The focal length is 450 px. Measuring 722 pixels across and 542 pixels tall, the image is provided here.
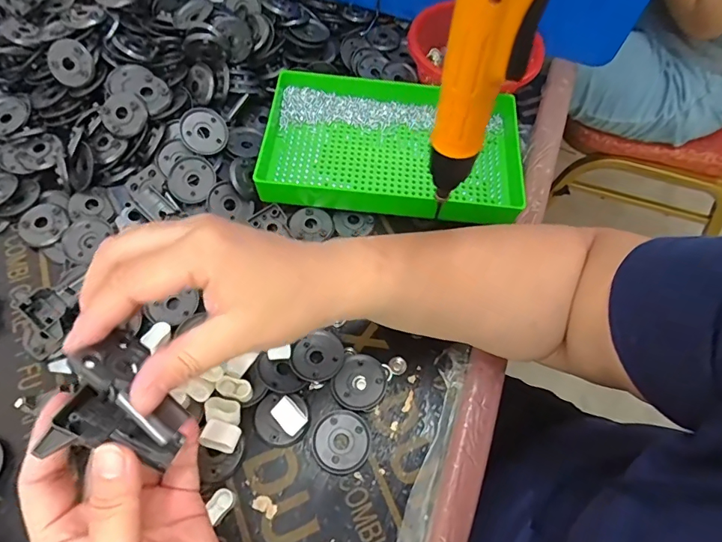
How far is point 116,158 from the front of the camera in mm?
417

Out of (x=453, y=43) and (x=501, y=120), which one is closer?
(x=453, y=43)

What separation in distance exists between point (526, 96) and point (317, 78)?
0.24m

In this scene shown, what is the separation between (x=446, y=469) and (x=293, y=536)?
0.12 meters

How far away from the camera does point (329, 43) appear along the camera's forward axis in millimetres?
511

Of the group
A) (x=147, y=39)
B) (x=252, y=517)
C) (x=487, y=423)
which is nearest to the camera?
(x=252, y=517)

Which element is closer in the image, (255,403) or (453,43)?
(453,43)

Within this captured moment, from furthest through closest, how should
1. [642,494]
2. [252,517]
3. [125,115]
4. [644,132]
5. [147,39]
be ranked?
[644,132] → [147,39] → [125,115] → [252,517] → [642,494]

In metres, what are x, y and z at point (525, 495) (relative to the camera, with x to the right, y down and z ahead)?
(0.129, 0.177, 0.354)

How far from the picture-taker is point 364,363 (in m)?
0.36

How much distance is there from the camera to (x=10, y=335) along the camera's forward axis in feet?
1.19

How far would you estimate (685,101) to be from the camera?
2.641 ft

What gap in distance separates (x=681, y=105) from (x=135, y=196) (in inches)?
35.80

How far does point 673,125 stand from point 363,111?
68.9cm

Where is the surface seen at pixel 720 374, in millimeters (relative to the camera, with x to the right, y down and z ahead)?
(169, 49, 211)

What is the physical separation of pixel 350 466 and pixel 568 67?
19.58 inches

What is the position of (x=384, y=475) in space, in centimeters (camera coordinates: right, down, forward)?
(1.7, 15.0, 33.1)

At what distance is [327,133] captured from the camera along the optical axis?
1.537 ft

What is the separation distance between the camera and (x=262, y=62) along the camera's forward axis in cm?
46.8

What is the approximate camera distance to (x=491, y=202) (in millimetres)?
437

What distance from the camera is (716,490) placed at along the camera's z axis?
0.19 m

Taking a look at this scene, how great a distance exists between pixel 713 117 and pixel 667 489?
0.88 m

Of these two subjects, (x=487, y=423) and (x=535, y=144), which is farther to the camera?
(x=535, y=144)
